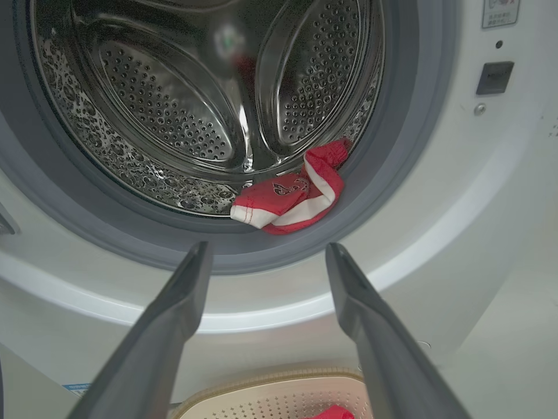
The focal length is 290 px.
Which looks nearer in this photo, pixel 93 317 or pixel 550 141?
pixel 550 141

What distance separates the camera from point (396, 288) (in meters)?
0.297

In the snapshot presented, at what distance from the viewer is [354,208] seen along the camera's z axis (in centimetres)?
24.7

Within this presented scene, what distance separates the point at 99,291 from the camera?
0.869 ft

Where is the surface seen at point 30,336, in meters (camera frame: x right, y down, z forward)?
(-0.279, 0.142, 0.297)

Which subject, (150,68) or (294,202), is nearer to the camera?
(294,202)

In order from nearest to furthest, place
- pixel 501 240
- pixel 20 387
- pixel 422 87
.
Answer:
pixel 422 87, pixel 501 240, pixel 20 387

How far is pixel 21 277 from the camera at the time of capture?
238 mm

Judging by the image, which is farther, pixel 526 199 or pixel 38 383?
pixel 38 383

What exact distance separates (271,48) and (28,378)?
604 mm

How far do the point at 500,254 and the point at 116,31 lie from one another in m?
0.583

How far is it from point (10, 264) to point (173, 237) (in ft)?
0.457

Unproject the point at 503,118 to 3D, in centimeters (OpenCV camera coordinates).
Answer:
(16.0, -6.5, 20.4)

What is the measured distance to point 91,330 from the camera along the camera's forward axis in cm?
29.5

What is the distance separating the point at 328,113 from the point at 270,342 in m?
0.409

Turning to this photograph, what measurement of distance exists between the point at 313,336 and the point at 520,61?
0.315 metres

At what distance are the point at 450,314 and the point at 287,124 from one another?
40.1 centimetres

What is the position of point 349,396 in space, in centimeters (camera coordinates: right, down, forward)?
(9.3, 24.5, 35.7)

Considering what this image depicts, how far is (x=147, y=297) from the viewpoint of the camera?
27.9 cm

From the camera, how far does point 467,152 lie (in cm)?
22.0

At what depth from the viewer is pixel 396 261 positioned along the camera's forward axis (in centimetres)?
27.3

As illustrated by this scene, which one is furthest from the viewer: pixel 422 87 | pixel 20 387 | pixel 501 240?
pixel 20 387

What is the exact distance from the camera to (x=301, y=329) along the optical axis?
1.071 ft
